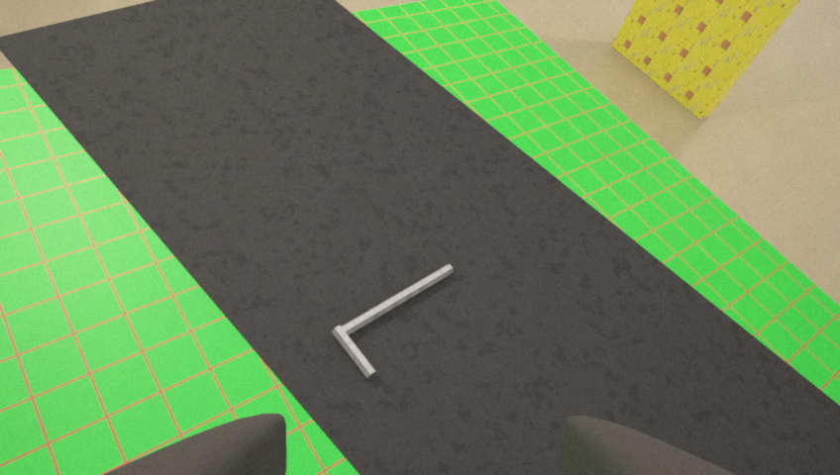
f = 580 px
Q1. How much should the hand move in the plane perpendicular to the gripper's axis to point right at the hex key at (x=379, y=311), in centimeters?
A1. left by 2.4, up by 0.2

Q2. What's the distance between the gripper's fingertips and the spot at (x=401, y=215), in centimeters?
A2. 22.6

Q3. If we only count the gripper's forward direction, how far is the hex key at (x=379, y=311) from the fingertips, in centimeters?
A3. 16.4

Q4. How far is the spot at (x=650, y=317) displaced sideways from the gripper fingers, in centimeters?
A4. right by 13.7

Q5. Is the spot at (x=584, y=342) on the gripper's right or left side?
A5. right

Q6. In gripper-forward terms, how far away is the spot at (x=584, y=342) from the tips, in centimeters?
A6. 18.8

